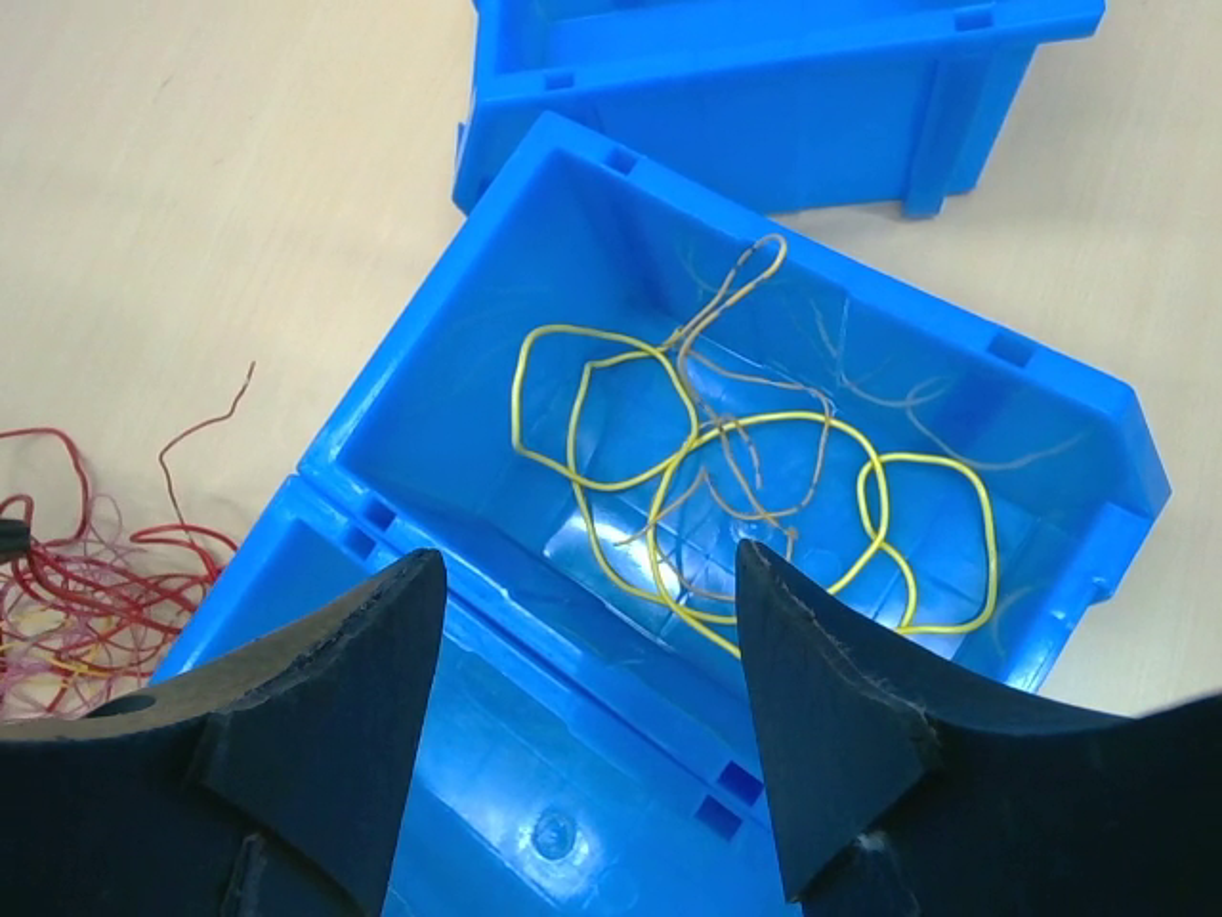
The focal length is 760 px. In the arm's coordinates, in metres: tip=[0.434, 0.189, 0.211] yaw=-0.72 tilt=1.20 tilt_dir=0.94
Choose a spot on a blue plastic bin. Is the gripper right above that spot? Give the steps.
Blue plastic bin: pixel (787, 104)
Going straight down, the gripper lands at: (703, 637)
Offset right in the picture ≈ 0.051 m
Offset up in the picture ≈ 0.179 m
Picture right, in the arm's axes = (cos(yaw), sin(yaw)) = (cos(-0.72), sin(-0.72)) = (0.752, -0.659)
Picture up, in the arm's axes = (-sin(yaw), cos(yaw)) = (0.659, 0.752)
Move = offset right × picture right + offset up × picture up = 0.051 × (0.752, -0.659) + 0.179 × (0.659, 0.752) = (0.156, 0.101) m
Target = tip + move = (0.434, 0.189) + (0.156, 0.101) = (0.590, 0.290) m
Distance to move = √(0.156² + 0.101²) = 0.186 m
Lined up (within 0.02 m)? 0.186 ≥ 0.02, so no
